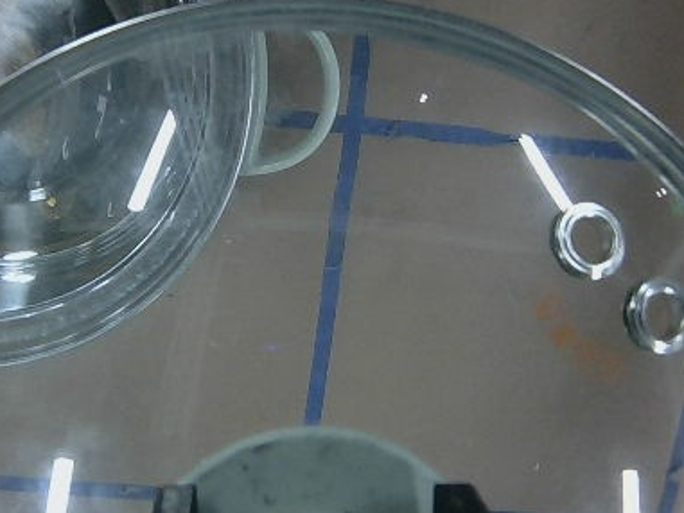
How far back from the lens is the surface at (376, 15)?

~18.8 centimeters

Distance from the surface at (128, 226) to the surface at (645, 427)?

~35.6 centimeters

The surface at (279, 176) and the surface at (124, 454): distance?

~17.9 centimeters

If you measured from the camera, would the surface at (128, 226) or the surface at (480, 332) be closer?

the surface at (128, 226)

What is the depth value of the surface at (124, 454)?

~46.3 centimeters

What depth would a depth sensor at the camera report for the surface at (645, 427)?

~54.1 centimeters

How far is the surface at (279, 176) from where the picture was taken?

~46.7 centimeters

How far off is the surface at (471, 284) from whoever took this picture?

~50.0 centimeters

